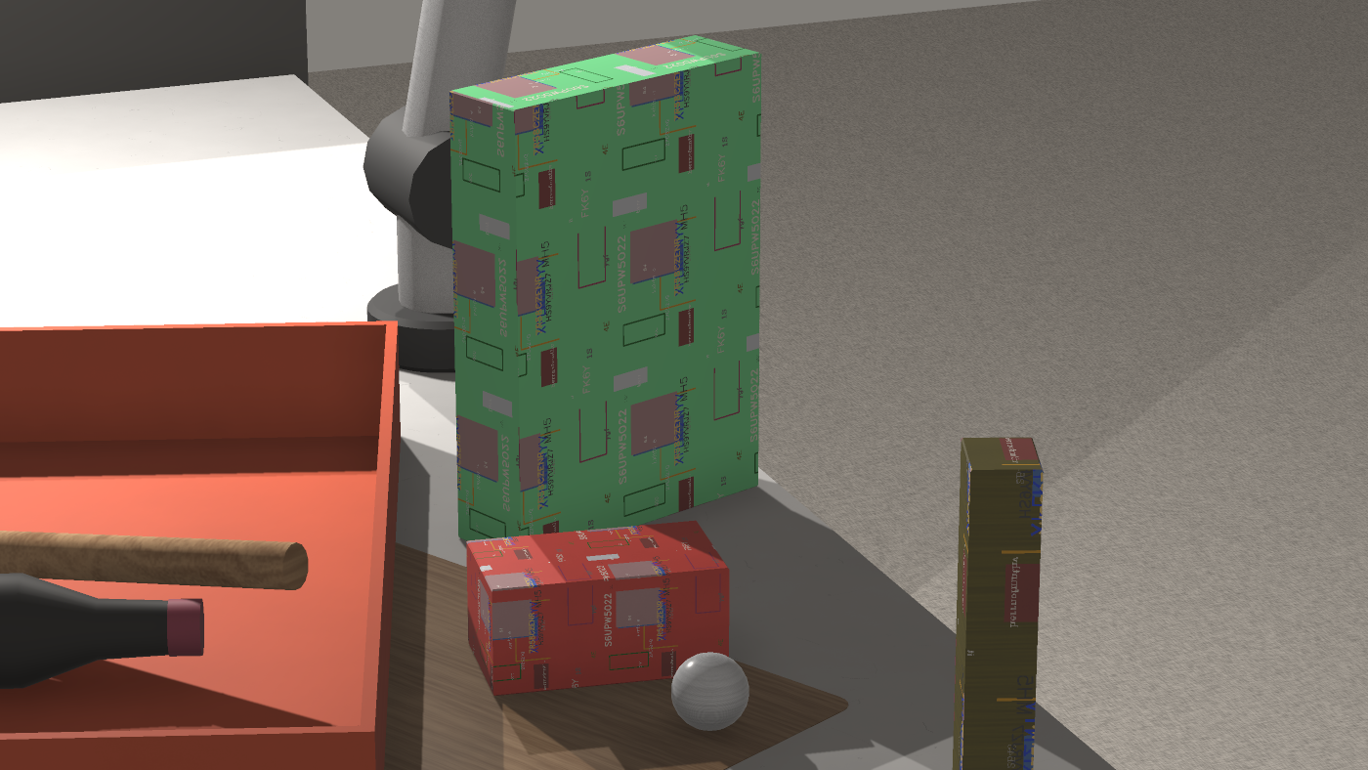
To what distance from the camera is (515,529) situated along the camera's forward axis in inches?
85.21

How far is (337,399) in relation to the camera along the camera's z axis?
2.35 m

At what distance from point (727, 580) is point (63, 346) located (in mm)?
529

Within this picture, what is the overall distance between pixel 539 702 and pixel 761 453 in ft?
9.66

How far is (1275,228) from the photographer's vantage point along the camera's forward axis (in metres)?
5.86

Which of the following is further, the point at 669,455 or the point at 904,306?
the point at 904,306

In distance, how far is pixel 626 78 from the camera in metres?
2.14

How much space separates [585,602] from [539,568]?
0.107 ft

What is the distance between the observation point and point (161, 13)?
3126 mm

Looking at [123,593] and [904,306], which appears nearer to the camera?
[123,593]

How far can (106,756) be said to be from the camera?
177.4 centimetres

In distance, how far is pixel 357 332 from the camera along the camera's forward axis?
7.665ft

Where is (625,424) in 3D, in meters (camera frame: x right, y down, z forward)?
(-0.033, 0.023, 2.197)

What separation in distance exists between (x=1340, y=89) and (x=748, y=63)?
180.23 inches

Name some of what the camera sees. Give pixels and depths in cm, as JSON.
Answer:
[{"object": "ball", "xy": [709, 691], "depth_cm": 193.4}]

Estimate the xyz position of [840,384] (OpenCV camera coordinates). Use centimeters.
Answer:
(21.2, -0.1, 518.1)

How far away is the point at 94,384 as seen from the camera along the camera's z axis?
7.672 ft

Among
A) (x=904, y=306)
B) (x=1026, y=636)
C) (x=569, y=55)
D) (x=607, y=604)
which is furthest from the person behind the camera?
(x=569, y=55)
